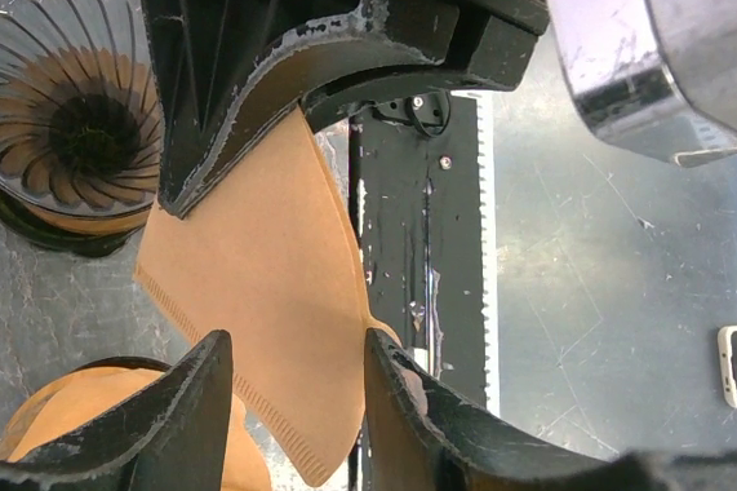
1. The brown coffee filter at <94, 389>: still ahead of the fingertips after they advance 5 cm in the direction they face?
No.
2. Is the robot's tool lined up with the brown coffee filter at <94, 389>, allowing 4 cm of error?
No.
